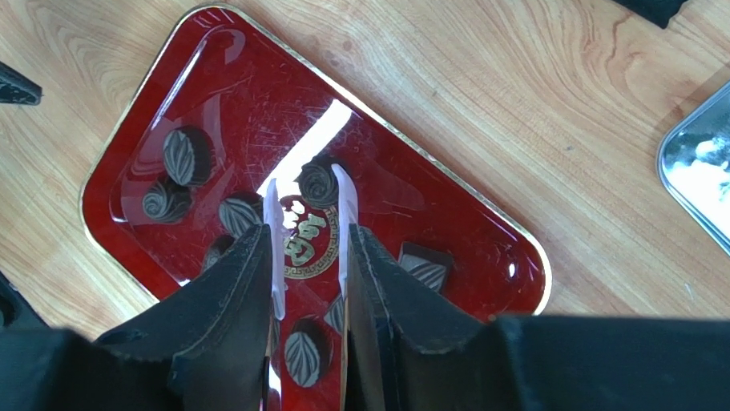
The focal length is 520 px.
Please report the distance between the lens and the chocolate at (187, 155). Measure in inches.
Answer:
About 11.2 in
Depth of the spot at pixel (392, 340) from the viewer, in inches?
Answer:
About 2.7 in
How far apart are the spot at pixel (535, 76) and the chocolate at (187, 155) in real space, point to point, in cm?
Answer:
About 18.9 cm
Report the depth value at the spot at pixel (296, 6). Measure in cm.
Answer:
About 27.7 cm
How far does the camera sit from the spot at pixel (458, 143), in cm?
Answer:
About 27.1 cm
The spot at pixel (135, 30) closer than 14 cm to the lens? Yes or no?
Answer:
No
